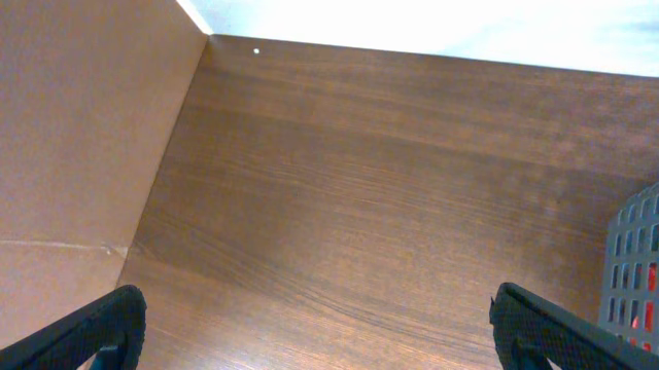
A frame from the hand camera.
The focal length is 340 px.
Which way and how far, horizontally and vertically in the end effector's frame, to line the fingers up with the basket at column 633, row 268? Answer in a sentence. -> Move the gripper 31.3 cm to the right and 15.6 cm down.
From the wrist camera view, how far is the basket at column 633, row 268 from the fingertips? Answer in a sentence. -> The separation between the fingertips and the basket at column 633, row 268 measures 40.3 cm.
